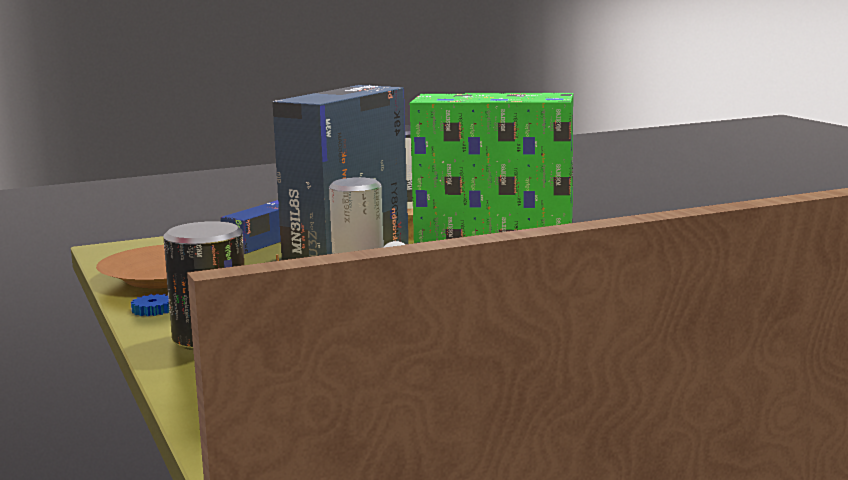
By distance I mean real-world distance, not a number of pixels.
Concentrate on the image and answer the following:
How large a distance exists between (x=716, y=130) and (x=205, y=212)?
319.1cm

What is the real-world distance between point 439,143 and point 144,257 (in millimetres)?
438

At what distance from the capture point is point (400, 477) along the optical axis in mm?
737

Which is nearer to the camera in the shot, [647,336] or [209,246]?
[647,336]

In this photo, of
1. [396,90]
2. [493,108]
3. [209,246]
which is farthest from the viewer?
[396,90]

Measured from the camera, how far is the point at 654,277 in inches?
30.65

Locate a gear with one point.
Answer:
(150,305)

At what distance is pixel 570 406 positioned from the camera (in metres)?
0.775

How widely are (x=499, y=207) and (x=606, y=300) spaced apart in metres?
0.412

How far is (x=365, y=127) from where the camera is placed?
133.7cm

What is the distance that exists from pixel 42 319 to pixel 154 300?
2517mm

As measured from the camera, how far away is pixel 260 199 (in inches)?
205.27

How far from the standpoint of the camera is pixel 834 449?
0.877m

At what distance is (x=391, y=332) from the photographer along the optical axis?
0.712 m

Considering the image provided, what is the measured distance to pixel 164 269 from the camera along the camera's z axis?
1374 mm

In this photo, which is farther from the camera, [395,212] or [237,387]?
[395,212]

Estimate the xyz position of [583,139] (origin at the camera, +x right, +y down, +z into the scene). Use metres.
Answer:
(0.895, -0.564, 6.550)

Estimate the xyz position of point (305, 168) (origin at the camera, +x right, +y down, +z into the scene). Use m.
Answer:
(-0.131, -0.079, 1.294)
